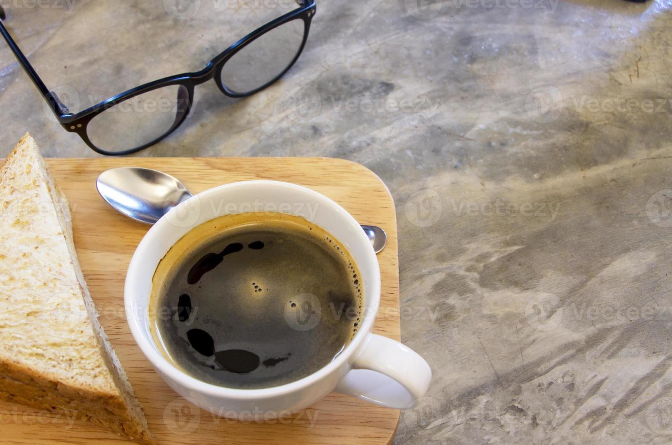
Can you tell me whether the spot at pixel x=239, y=248 or the cup handle seen at x=387, y=374 is closer to the camera? -> cup handle seen at x=387, y=374
What depth would a depth sensor at the camera report for the white coffee cup seen at x=342, y=374 in cm? -> 27.7
From this vantage point, how far off is the cup rim seen at x=234, y=392 in cm? -> 25.9
Estimate the distance from the camera to the metal spoon seen at x=164, y=197. In cm, please. -> 34.7
From the camera, how far is the spot at pixel x=598, y=254 in cm? -> 41.7
